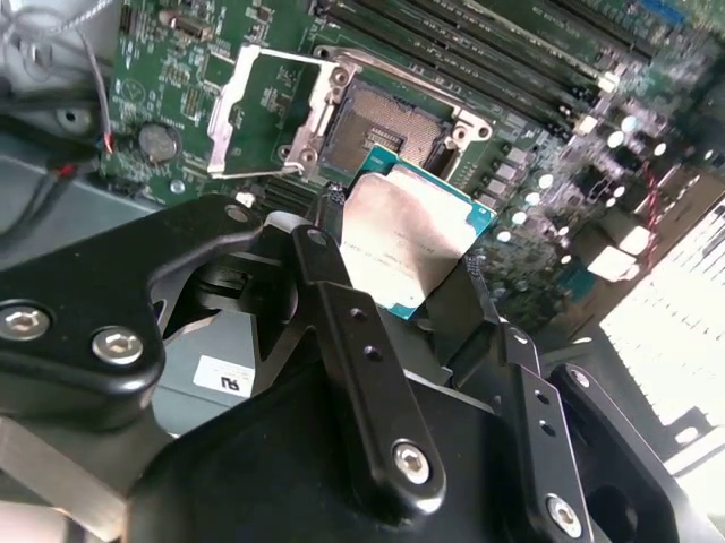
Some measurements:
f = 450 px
camera range to the point at (31, 82): 249 millimetres.
greater camera distance (the point at (221, 126), the cpu cover near (266, 119)): The cpu cover near (266, 119).
3D dist the point at (237, 325) to the cpu cover near (266, 119): 111 millimetres.
camera-to-point at (477, 169) distance: 258 millimetres.
the point at (237, 325)/the point at (555, 300) closer to camera: The point at (237, 325).
d(the point at (221, 126), the point at (701, 455)): 249 millimetres.
